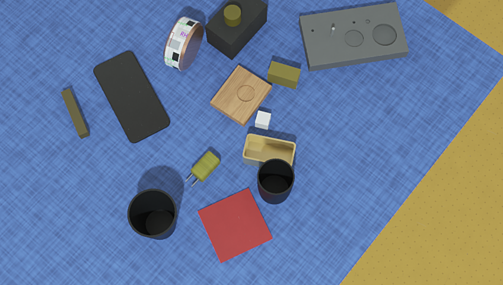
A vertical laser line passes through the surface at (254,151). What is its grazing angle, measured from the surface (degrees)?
~90 degrees
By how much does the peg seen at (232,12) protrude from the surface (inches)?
~0.9 inches
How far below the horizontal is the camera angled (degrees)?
~72 degrees
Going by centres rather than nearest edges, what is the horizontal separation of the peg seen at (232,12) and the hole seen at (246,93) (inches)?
~4.5 inches
